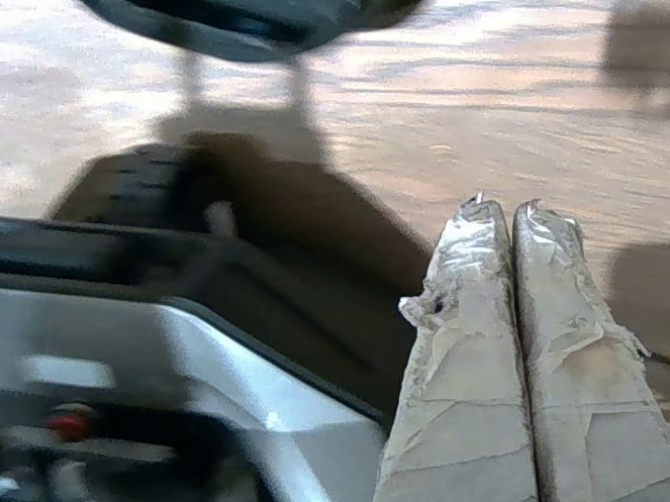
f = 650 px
Question: depth of point x=435, y=159
Use centimetres. Spell it out.
Answer: Fifty-eight centimetres.

Question: How far would I have to move to get from point x=333, y=199 to point x=185, y=28 in a straight line, in centimetres? Spell it out.
Answer: Twenty-five centimetres.

Question: Which sits in front relative to the camera, point x=583, y=182 or point x=185, y=28?
Answer: Point x=185, y=28.

Question: Point x=630, y=245 is how far from point x=649, y=19, in centimetres? Spell it out.
Answer: Twenty centimetres.

Question: From this vantage point, how far off is point x=630, y=245, in centimetres? Spell it out.
Answer: Fifty-seven centimetres.

Question: How far is point x=333, y=199 from me, looking through this camera, in centimetres? Spell it out.
Answer: Sixty-four centimetres.

Question: From this vantage point, how far off is point x=649, y=19, in centimetres? Spell it out.
Answer: Forty-seven centimetres.

Question: Guess how far point x=609, y=24 is from the lens. Use centimetres. Spell it out.
Answer: Forty-eight centimetres.

